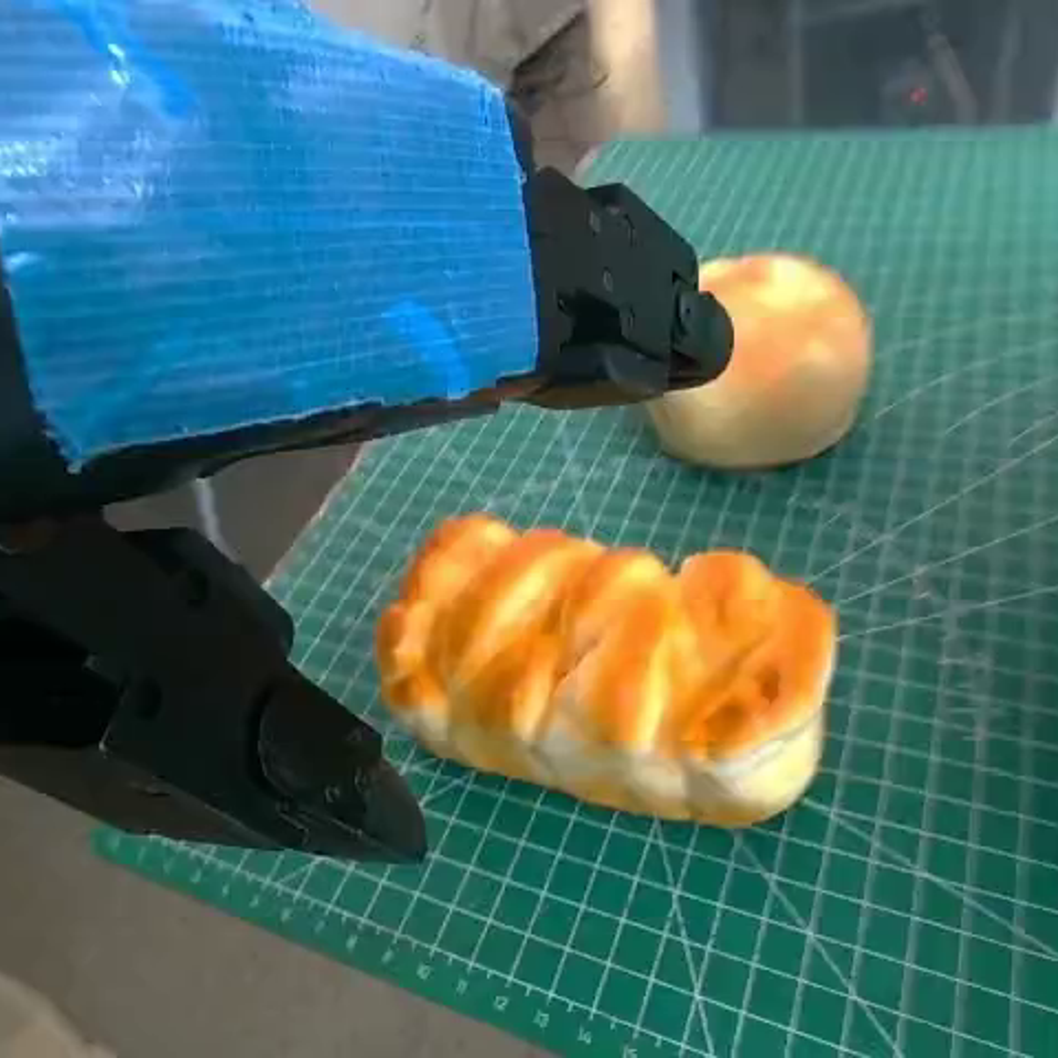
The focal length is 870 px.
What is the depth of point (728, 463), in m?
0.27
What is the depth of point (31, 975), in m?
0.21
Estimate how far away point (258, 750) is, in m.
0.09
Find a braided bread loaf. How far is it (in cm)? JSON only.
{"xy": [609, 691], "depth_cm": 18.6}
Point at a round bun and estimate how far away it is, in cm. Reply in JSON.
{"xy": [763, 358], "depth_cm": 25.5}
